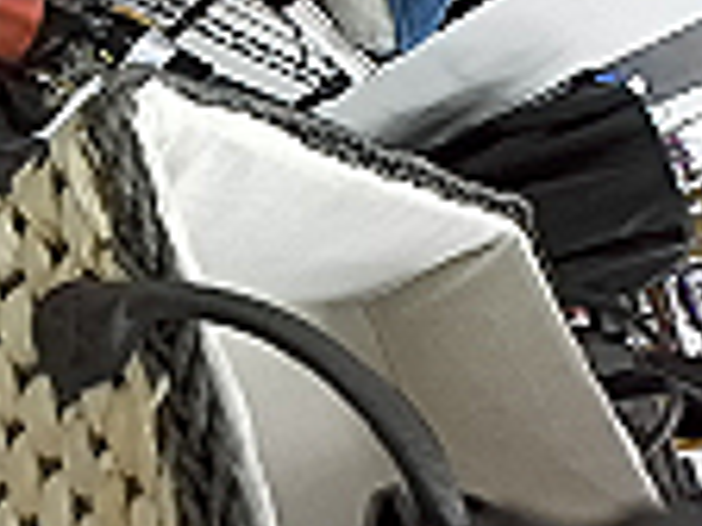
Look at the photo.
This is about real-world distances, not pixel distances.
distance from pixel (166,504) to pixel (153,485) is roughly 0.006 m
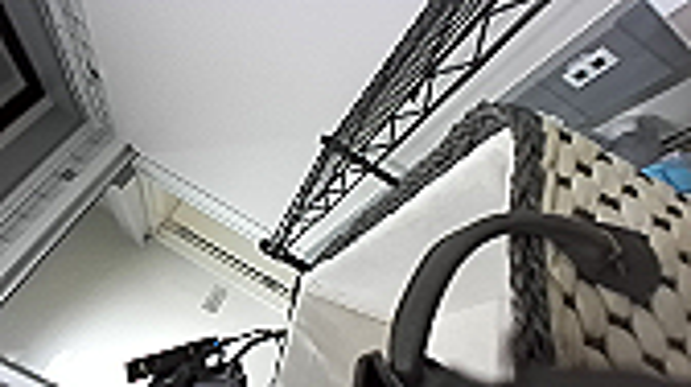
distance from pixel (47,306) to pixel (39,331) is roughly 0.154 m
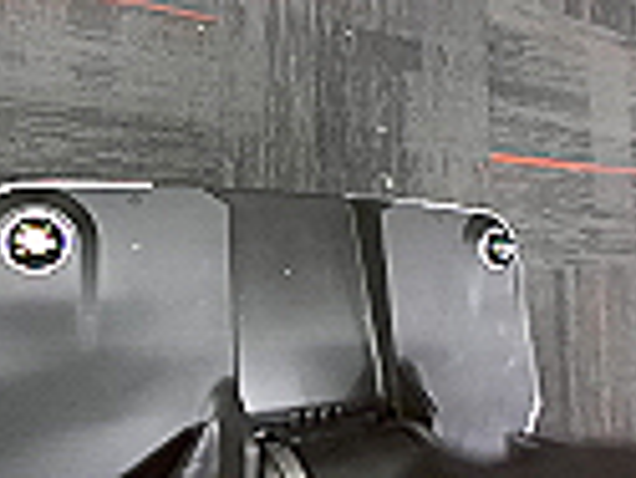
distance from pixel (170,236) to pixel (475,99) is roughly 0.846 m
